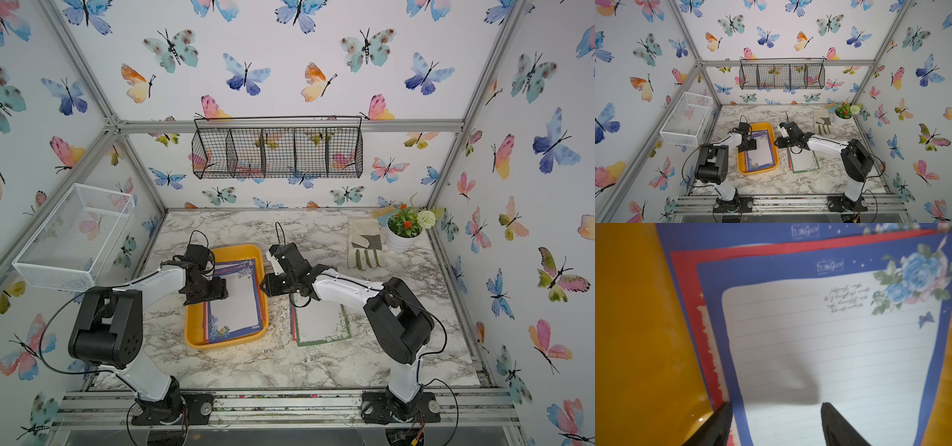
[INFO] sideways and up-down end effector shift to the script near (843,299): 44 mm to the right and 72 mm up
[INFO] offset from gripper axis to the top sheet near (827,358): 38 mm to the right and 34 mm up
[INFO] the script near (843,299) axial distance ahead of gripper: 20 mm
